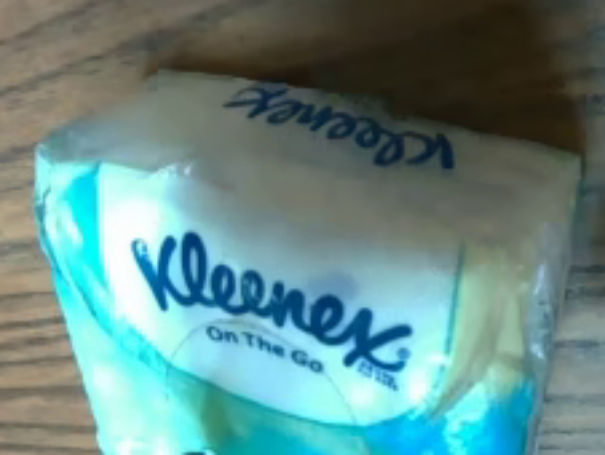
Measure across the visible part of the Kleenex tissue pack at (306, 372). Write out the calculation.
True size: about 5.3 cm
Edge pixels: (72, 330), (535, 414)
Apparent size = sqrt((535 - 72)^2 + (414 - 330)^2) = 471 px
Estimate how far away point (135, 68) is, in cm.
10.4
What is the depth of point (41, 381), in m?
0.149
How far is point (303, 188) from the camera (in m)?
0.085
